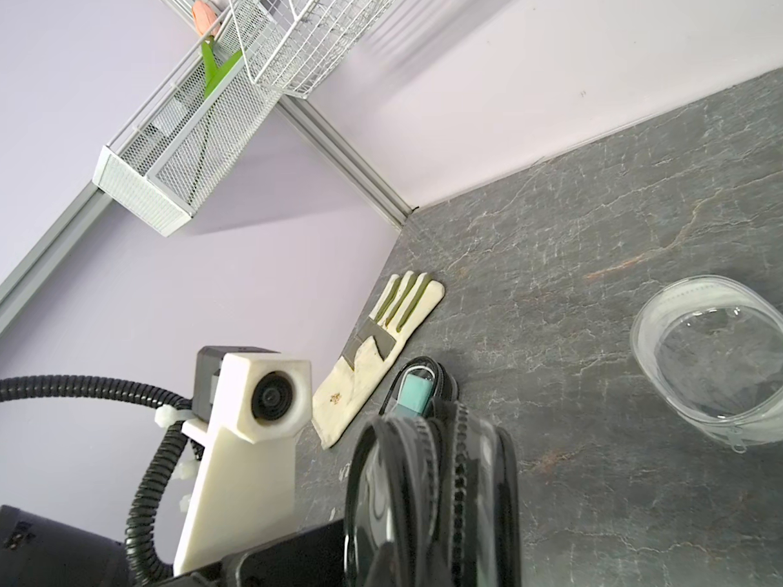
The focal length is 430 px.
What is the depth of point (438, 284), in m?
0.578
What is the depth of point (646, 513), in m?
0.273
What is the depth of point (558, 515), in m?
0.312
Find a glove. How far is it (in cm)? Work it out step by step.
Position in the image: (410, 297)
Endpoints: (314, 426), (427, 273)
Size in pixels = sqrt((427 - 314)**2 + (426 - 273)**2) = 190 px
True size ~ 26.0 cm
Distance from the camera = focal length * true size / size in pixels = 430 * 26.0 / 190 = 58.8 cm
